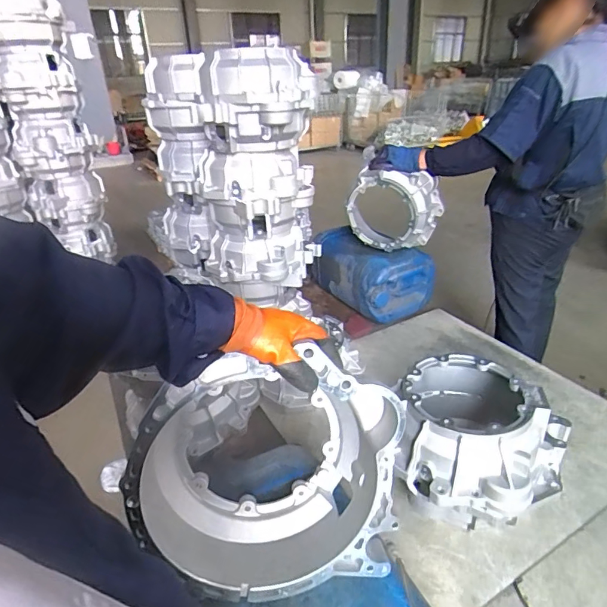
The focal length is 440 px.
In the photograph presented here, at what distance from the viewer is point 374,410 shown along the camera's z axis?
57.4 centimetres

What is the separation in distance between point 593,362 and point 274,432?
1.59 meters

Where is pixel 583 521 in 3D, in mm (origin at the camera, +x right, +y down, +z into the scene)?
(573, 446, 904)

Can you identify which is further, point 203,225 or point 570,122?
point 203,225

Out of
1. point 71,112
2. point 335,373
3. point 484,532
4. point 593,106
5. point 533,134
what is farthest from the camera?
point 71,112

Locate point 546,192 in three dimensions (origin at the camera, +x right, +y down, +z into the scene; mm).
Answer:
(673, -306, 1224)

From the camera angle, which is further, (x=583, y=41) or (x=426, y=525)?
(x=583, y=41)

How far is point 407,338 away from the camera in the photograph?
59.43 inches

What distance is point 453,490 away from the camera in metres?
0.81

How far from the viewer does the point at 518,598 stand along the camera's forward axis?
2.560ft

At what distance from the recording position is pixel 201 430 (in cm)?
110.6

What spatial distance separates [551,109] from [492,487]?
958 millimetres

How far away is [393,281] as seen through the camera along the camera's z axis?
154.5 cm

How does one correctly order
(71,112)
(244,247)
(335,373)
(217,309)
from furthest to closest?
(71,112)
(244,247)
(335,373)
(217,309)

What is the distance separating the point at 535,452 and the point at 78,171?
2.14 metres

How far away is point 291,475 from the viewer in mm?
747

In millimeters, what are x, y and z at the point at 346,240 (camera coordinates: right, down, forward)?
(166, -245, 1720)

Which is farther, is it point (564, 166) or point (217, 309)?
point (564, 166)

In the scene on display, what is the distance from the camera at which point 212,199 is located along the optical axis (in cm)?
131.3

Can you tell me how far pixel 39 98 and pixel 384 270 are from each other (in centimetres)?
165.2

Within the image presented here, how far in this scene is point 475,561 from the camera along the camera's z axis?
2.766 ft

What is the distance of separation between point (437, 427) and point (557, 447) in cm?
26.5

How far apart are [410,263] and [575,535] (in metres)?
0.91
